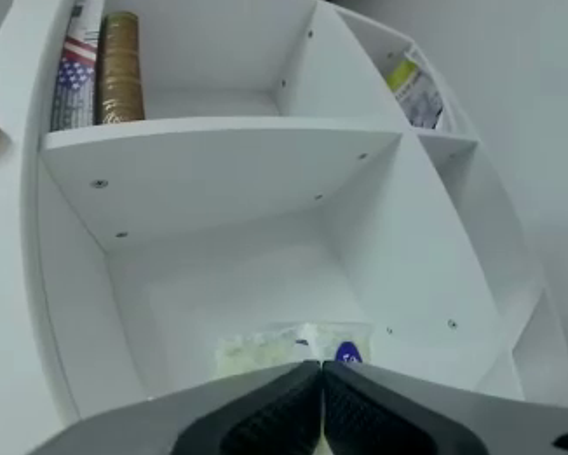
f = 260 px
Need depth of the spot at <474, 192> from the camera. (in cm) 48.2 cm
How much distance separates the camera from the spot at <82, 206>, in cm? 22.4 cm
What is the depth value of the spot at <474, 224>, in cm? 49.4 cm
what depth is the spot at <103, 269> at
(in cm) 30.6 cm
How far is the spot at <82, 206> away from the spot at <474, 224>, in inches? 26.4 in
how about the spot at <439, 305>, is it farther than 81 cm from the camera no
